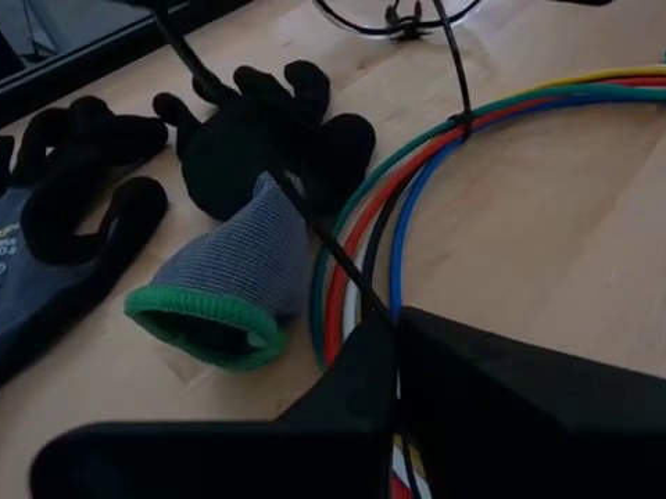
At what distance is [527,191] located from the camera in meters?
0.213

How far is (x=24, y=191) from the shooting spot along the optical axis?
0.774 ft

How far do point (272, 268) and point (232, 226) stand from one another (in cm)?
1.7

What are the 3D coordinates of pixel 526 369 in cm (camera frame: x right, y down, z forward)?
(2.6, 1.6, 5.9)

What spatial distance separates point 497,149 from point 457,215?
0.176ft

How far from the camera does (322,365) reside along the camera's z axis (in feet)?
0.561

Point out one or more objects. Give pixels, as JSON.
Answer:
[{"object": "black strap", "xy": [190, 56]}, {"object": "thin black zip tie", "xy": [276, 173]}]

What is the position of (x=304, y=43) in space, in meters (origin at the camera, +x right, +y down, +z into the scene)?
(-0.021, -0.154, 0.337)

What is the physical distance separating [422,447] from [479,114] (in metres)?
0.204

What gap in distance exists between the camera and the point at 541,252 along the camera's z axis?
189mm

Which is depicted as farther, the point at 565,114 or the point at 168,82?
the point at 168,82

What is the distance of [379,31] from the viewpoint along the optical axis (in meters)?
0.320

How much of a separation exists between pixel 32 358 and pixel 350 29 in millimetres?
294

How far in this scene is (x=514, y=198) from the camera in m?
0.211

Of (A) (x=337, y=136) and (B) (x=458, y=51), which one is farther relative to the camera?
(B) (x=458, y=51)

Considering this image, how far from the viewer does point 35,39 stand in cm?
227.7

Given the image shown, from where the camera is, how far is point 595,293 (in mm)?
173

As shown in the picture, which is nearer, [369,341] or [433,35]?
[369,341]
